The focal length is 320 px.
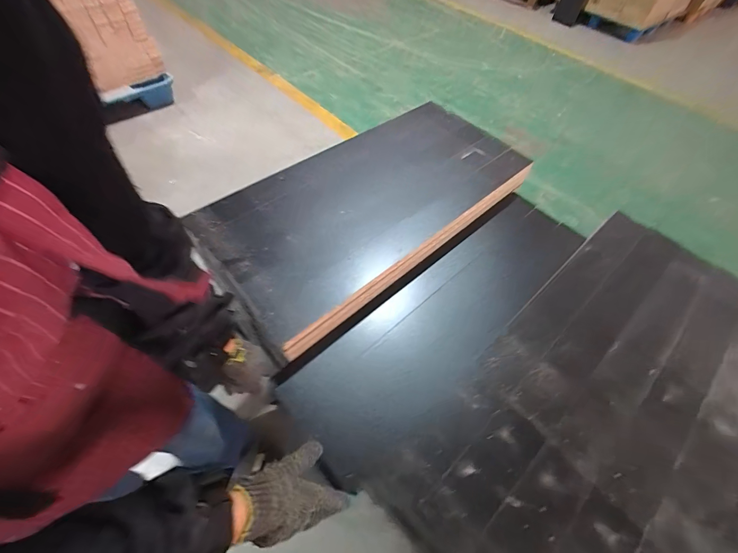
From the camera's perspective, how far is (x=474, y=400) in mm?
500

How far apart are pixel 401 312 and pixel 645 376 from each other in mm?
418

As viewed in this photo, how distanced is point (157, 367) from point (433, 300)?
49.8 cm

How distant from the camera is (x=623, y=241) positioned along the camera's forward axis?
2.323 ft

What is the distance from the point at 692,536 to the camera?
418 millimetres

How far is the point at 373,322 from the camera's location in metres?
0.64

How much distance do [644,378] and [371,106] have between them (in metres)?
2.02

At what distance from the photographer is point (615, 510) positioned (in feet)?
1.41

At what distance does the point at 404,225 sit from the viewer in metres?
0.71

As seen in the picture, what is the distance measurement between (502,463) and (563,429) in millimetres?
110

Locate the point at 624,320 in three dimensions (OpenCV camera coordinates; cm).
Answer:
(45.8, 7.9, 58.1)

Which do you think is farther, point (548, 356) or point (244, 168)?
point (244, 168)

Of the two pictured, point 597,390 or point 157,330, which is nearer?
point 157,330

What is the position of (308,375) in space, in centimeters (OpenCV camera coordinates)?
(-10.6, 17.4, 56.6)

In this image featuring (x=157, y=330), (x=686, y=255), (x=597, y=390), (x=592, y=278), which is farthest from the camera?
(x=686, y=255)

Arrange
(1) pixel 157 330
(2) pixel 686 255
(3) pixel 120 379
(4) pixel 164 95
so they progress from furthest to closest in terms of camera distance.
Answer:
(4) pixel 164 95 > (2) pixel 686 255 > (3) pixel 120 379 > (1) pixel 157 330

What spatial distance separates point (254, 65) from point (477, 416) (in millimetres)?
2447

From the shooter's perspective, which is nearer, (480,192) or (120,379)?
(120,379)

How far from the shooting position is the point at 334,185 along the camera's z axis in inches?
29.67

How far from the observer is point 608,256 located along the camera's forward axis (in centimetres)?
67.0

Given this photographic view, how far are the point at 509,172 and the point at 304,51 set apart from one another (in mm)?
2135

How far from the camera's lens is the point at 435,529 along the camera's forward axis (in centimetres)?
40.8

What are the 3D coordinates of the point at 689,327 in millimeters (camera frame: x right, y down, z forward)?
(575, 91, 581)
